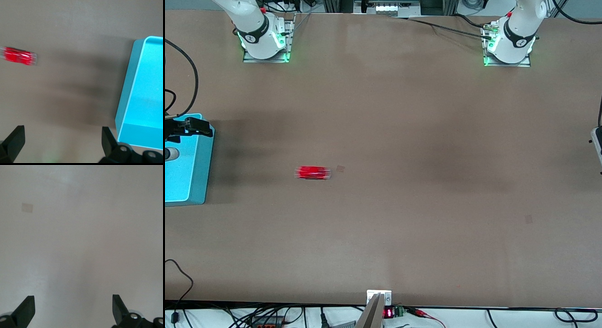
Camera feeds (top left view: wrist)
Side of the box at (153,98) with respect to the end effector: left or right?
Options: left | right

right

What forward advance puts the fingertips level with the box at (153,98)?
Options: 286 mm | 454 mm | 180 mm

286 mm

